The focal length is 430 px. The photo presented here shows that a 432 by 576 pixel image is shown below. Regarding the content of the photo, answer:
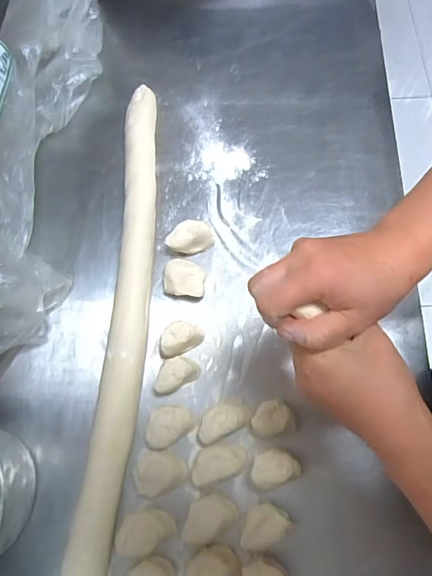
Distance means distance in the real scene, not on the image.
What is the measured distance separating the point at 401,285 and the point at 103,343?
375mm

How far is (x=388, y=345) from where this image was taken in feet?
1.083

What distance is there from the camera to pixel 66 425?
54.7 cm

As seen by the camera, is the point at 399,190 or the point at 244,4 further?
the point at 244,4

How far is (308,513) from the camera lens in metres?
0.508

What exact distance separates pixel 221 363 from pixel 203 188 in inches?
9.68

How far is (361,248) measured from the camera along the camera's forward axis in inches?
12.81

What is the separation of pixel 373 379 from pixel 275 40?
0.587 m

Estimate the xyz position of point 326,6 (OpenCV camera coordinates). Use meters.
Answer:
(0.193, -0.491, 0.712)

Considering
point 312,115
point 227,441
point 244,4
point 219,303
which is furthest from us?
point 244,4

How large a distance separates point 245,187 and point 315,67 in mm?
238

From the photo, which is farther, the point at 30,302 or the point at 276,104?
the point at 276,104

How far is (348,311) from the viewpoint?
31.5 cm

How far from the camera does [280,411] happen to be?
49.9cm

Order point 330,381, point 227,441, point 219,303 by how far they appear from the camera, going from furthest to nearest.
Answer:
1. point 219,303
2. point 227,441
3. point 330,381

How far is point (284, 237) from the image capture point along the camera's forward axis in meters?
0.595

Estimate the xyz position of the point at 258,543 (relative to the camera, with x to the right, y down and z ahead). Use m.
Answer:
(0.042, 0.254, 0.464)

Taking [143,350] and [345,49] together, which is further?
[345,49]

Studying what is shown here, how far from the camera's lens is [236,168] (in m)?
0.619

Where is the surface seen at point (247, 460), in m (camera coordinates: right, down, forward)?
(0.035, 0.192, 0.513)

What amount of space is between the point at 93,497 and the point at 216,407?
0.523 feet

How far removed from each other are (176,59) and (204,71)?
0.189 ft

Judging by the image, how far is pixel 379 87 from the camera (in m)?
0.657
